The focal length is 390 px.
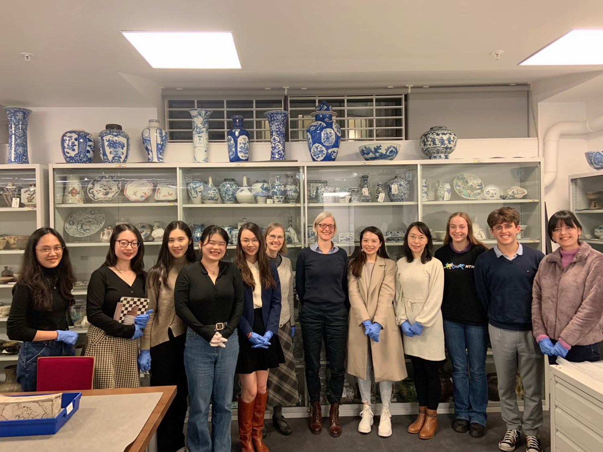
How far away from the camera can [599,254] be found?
2303mm

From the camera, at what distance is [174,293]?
229 cm

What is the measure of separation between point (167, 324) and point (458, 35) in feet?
8.48

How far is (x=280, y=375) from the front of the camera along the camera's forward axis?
295 cm

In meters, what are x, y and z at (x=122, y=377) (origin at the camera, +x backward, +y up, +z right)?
(-2.27, -0.88, -1.04)

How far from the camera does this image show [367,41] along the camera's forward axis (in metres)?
2.54

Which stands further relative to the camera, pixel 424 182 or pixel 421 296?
pixel 424 182

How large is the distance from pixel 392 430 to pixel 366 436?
237 millimetres

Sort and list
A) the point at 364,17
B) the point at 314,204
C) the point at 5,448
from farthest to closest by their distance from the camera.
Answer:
1. the point at 314,204
2. the point at 364,17
3. the point at 5,448

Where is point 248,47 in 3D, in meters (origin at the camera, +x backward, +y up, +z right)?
(-2.62, 1.20, -0.35)

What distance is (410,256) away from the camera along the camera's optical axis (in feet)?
9.62

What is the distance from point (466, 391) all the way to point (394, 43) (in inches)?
100

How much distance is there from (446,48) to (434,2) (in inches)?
27.1

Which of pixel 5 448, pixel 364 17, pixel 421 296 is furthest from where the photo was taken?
pixel 421 296

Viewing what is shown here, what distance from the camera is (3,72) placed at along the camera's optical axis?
2854 mm

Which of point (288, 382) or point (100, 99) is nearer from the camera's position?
point (288, 382)

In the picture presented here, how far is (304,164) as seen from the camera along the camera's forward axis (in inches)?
132

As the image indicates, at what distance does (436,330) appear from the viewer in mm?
2820

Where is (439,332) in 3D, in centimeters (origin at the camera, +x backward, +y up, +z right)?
(-283, -77, 100)

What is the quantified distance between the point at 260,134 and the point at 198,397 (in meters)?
2.42

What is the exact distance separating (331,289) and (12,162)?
2909mm

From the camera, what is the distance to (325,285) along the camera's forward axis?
2.89 meters
